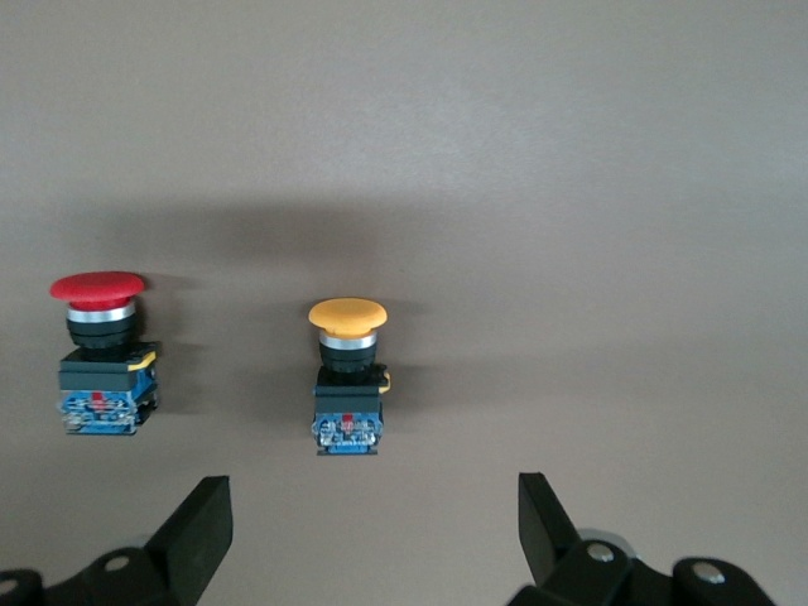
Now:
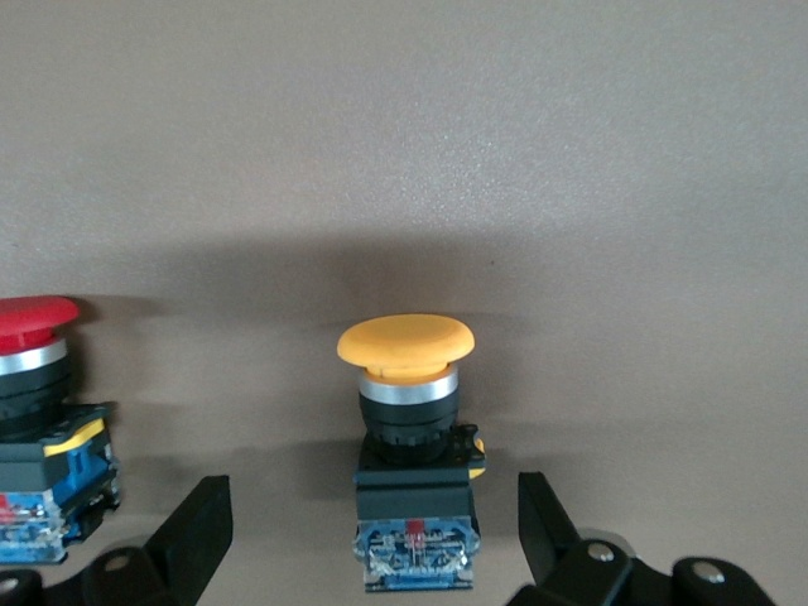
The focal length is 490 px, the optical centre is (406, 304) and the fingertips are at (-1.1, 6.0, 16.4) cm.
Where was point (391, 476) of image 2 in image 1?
[335, 389]
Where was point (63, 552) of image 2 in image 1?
[134, 429]
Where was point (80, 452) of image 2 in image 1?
[142, 370]
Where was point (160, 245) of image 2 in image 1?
[193, 234]
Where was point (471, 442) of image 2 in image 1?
[382, 374]
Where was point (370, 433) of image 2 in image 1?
[324, 365]
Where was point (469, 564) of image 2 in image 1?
[376, 442]
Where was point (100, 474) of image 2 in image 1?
[149, 386]
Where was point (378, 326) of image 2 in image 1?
[332, 304]
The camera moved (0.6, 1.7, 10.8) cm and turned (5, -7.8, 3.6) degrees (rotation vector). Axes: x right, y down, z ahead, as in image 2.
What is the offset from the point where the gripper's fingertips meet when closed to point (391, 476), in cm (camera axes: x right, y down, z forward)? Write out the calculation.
In image 1: (335, 389)
Lens distortion: small
Without the rotation = (335, 389) rotated by (-5, 7.8, -3.6) degrees = (408, 435)
Disparity in y = 435 - 476 = -41 px
Pixels from centre = 435 - 304 = 131 px
Depth = (focal length * move down - pixels from centre * move ahead) / disparity = (490 * 1.7 - 131 * 10.8) / (-41) = (833 - 1414.8) / (-41) = -581.8 / (-41) = 14.2 cm
Right of the camera = (x - centre x) * depth / focal length = (391 - 406) * 14.2 / 490 = -0.4 cm
Down from the camera = (y - centre y) * depth / focal length = (476 - 304) * 14.2 / 490 = 5.0 cm
Offset = (right, down, depth) - fingertips = (-0.4, 5.0, 14.2) - (-1.1, 6.0, 16.4) = (0.7, -1.0, -2.2) cm
Between the fingers? maybe
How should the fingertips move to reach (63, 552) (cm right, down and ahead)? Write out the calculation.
In image 1: (134, 429)
Lens distortion: small
Without the rotation = (134, 429) rotated by (-5, 7.8, -3.6) degrees = (219, 481)
Disparity in x = 219 - 63 = 156 px
Pixels from centre = 219 - 406 = -187 px
Depth = (focal length * move right - pixels from centre * move ahead) / disparity = (490 * 0.6 - (-187) * 10.8) / 156 = (294 - (-2019.6)) / 156 = 2313.6 / 156 = 14.8 cm
Right of the camera ~ -10.5 cm
Down from the camera ~ 7.6 cm
Offset = (right, down, depth) - fingertips = (-10.5, 7.6, 14.8) - (-1.1, 6.0, 16.4) = (-9.4, 1.6, -1.6) cm
Between the fingers? no
